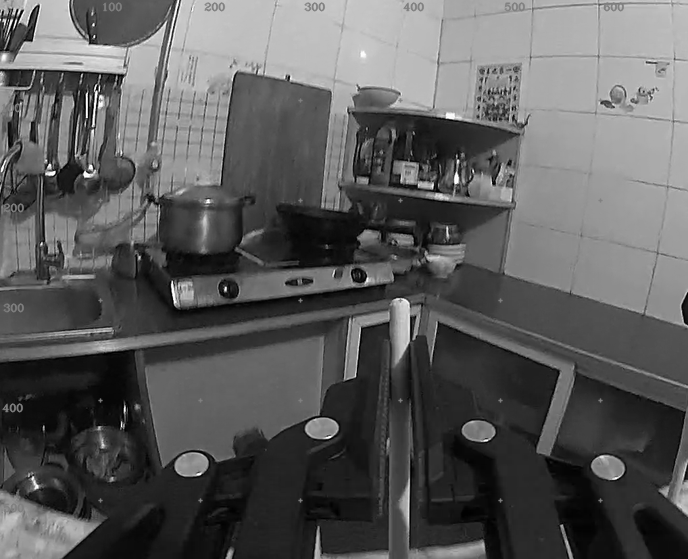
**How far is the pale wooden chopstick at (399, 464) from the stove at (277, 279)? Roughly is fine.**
~100 centimeters.

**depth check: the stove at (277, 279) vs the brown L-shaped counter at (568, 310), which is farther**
The brown L-shaped counter.

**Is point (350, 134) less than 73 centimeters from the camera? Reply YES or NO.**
NO.

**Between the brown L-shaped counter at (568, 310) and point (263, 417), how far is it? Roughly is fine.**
~104 centimeters.

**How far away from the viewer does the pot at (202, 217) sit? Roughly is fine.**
~104 centimeters.

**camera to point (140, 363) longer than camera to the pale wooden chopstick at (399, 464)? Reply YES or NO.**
YES.

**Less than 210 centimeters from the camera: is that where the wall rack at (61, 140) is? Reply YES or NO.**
YES.

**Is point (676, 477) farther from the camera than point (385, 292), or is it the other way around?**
Point (385, 292).

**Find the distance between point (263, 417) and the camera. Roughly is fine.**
~118 centimeters.

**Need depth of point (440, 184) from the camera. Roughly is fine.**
~165 centimeters.

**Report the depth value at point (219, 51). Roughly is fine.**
~128 centimeters.

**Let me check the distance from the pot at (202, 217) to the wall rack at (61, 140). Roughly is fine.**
~57 centimeters.

